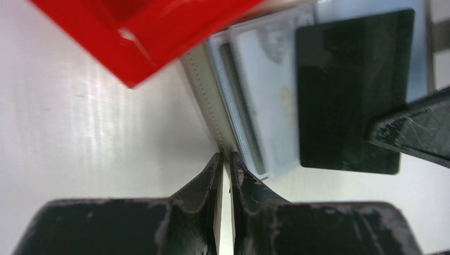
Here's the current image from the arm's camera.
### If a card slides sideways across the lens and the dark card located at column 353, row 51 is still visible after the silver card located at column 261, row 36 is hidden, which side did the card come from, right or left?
left

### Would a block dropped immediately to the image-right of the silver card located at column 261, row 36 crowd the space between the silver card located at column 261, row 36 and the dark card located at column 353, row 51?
yes

